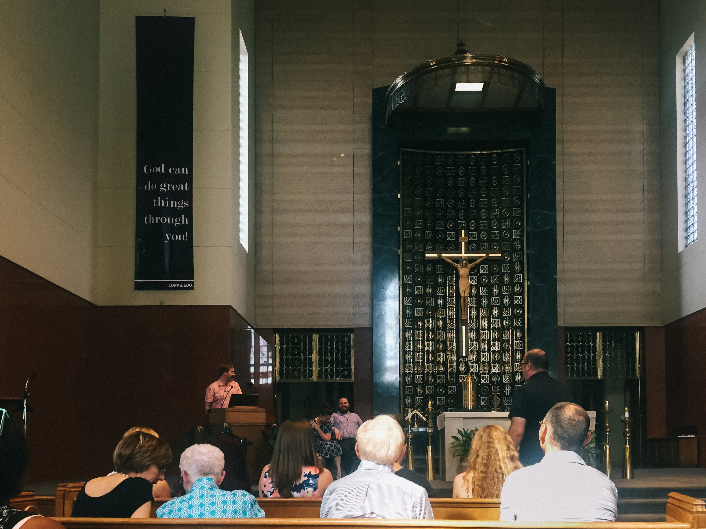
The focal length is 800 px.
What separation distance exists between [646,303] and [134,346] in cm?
923

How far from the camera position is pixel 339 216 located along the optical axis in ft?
49.3

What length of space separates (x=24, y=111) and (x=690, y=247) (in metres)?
10.4

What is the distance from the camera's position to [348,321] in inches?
586

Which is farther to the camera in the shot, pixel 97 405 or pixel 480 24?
pixel 480 24

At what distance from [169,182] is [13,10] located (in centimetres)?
356

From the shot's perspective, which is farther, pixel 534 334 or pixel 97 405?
pixel 534 334

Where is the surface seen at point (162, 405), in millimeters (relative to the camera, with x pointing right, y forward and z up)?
(-2719, 11422, -2011)

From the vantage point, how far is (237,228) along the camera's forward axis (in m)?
12.6

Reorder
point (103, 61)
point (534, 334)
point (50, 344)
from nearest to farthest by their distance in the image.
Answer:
point (50, 344) < point (103, 61) < point (534, 334)

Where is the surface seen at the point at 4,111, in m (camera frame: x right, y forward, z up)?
(-3.60, 8.28, 1.59)

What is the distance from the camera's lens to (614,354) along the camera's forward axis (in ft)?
49.1

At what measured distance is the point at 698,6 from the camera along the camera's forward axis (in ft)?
43.0

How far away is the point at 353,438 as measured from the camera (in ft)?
38.8

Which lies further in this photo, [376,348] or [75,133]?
[376,348]

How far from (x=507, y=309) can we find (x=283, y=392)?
4411 mm

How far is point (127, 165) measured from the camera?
1165 cm

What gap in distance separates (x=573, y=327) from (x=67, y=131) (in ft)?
31.1

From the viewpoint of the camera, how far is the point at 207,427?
933 cm

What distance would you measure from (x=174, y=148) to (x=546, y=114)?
21.6 ft

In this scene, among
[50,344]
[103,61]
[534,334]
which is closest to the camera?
[50,344]

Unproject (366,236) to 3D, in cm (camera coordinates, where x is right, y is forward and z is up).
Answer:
(25, 1502, 54)

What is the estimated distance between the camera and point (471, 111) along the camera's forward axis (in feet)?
45.9
